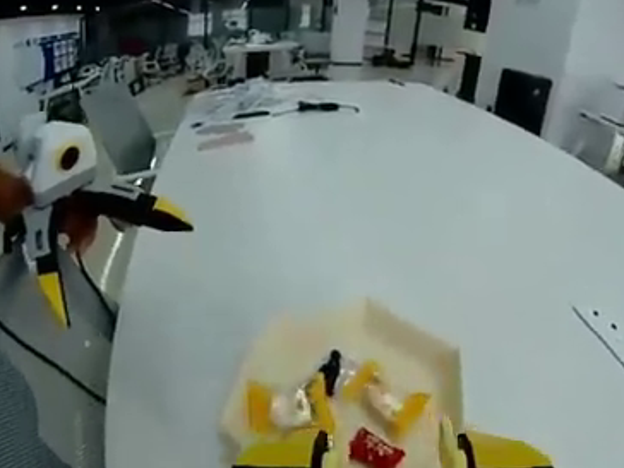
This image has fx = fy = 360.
the spot at (203,19) compared to the spot at (264,420), nearer: The spot at (264,420)
viewer distance to the spot at (300,203): 0.63m
depth of the spot at (578,323): 0.36m
more distant of the spot at (196,110) / the spot at (535,131): The spot at (535,131)
the spot at (234,2) depth estimate: 5.59m
real distance the spot at (300,203) to the spot at (535,131): 2.55m
